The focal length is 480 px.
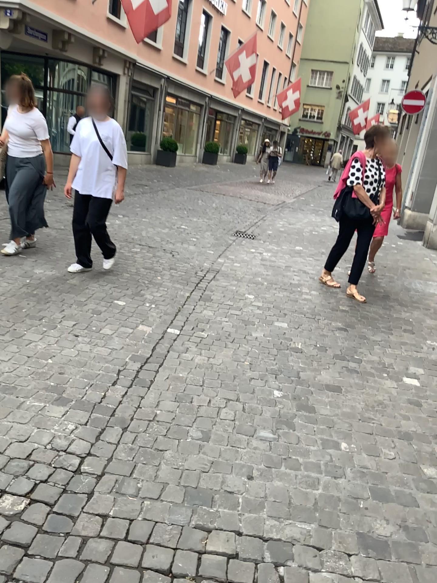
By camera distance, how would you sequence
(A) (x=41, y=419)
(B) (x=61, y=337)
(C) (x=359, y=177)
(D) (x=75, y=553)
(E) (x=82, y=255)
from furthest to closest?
(C) (x=359, y=177) > (E) (x=82, y=255) > (B) (x=61, y=337) > (A) (x=41, y=419) > (D) (x=75, y=553)

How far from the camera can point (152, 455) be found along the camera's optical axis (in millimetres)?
2090

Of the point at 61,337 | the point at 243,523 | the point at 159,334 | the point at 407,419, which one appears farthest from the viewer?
the point at 159,334

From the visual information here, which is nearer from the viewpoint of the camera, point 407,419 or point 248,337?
point 407,419

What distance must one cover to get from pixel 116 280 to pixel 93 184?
88 cm

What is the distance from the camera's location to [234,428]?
237cm

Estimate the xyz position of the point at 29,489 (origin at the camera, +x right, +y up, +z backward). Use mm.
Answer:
(-702, -763, -1803)

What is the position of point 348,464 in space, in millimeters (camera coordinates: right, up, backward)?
(589, -810, -2180)

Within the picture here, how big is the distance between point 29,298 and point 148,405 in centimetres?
167

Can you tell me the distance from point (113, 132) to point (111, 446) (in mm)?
2908

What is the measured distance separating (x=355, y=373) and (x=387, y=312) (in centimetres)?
169

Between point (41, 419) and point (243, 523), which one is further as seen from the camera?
point (41, 419)

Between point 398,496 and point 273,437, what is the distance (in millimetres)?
597

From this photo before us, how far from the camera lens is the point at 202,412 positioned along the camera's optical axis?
249cm

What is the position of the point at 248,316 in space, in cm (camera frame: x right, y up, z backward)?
(25, -26, -402)

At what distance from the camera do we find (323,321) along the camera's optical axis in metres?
4.12

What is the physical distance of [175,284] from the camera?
182 inches

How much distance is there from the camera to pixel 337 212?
498 centimetres

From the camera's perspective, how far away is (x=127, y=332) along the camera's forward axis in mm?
3359

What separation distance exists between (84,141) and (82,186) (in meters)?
0.39

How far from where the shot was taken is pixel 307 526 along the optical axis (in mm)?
1787

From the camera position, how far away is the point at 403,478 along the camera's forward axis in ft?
7.00

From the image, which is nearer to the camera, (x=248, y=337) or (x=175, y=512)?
(x=175, y=512)
